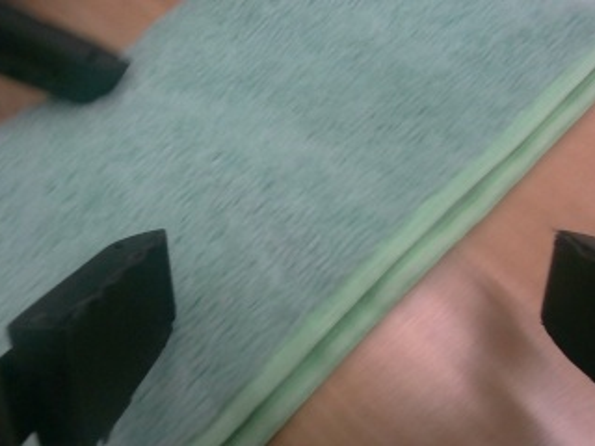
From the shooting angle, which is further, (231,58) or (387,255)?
(231,58)

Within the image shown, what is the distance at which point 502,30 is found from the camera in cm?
13.6

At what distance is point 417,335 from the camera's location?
0.11 m

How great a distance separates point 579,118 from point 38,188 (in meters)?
0.18

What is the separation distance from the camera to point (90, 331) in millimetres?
63

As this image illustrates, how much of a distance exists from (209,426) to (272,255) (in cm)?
4.7

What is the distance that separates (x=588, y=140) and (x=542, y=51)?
3.4cm

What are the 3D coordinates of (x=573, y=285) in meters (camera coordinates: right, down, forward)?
(0.054, 0.012, 0.075)

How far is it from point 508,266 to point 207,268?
0.09 m

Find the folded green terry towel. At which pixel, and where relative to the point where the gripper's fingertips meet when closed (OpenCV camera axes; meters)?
(300,186), offset (-0.014, -0.018, 0.013)

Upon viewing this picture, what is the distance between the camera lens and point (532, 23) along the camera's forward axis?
0.14 metres

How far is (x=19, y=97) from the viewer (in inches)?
6.04

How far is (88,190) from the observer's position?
13.5 cm

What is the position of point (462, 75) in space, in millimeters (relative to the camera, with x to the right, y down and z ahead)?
(56, -50, 133)

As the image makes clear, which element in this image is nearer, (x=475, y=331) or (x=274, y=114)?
(x=475, y=331)

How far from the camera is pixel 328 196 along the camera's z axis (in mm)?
123

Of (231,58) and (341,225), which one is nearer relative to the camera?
(341,225)

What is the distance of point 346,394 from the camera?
103 mm
